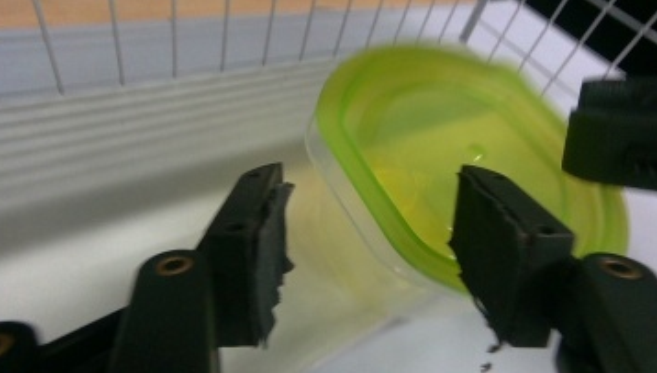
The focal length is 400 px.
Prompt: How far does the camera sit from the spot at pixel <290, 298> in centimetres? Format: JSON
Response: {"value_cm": 15.0}

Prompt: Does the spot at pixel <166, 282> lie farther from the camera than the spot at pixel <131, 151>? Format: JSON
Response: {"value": false}

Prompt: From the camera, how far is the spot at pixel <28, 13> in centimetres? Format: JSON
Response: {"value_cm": 24.7}

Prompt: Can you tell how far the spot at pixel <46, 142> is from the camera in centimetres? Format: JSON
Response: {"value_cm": 16.5}

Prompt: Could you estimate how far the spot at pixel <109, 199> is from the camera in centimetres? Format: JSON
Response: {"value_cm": 15.6}

